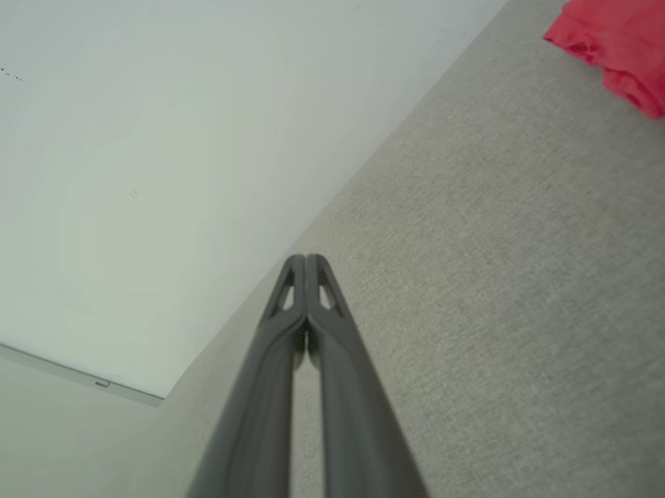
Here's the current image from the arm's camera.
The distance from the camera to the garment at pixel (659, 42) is 0.143 m.
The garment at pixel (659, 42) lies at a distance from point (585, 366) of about 0.135 m.
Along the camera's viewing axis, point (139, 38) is 0.508 m out.
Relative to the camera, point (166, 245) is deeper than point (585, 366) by 0.571 m.
